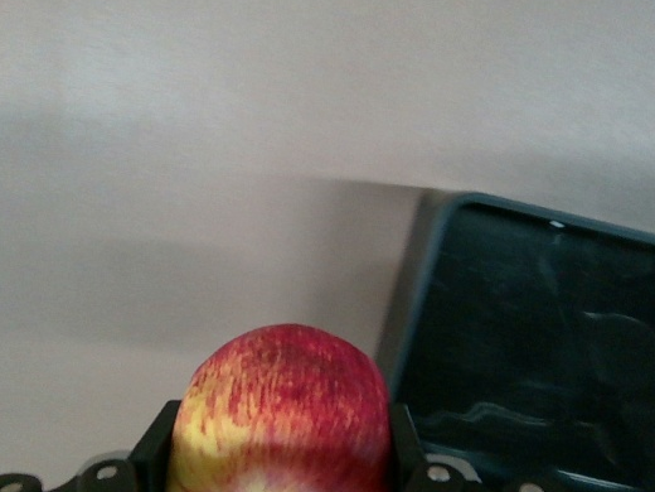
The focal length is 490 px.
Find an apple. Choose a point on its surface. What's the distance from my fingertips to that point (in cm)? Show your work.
Where the fingertips would meet: pixel (285, 441), depth: about 16.4 cm
Apple: pixel (280, 459), depth: about 11.4 cm
Ahead = object depth - fingertip depth = 11.4 - 16.4 = -5.0 cm
Right of the fingertips: about 0.2 cm
Down from the fingertips: about -1.5 cm
Distance = sqrt(ahead^2 + right^2 + down^2) = sqrt((-5.0)^2 + 0.2^2 + (-1.5)^2) = 5.2 cm
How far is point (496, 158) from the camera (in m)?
0.289
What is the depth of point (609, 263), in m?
0.298
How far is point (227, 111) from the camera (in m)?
0.293
